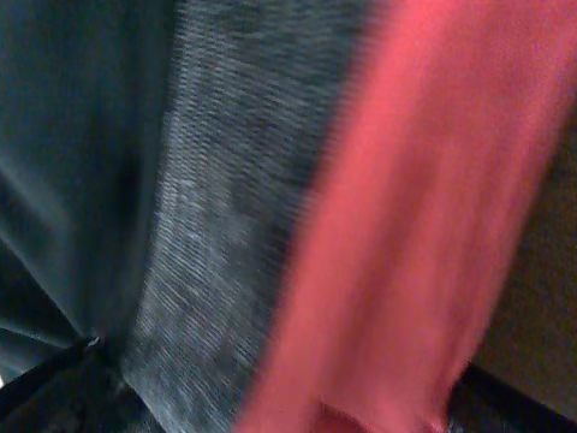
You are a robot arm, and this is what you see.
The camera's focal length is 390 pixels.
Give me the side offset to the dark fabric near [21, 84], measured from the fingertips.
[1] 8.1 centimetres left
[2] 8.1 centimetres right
[1] 8.1 centimetres left
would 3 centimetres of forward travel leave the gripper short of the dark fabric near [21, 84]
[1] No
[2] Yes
[2] Yes
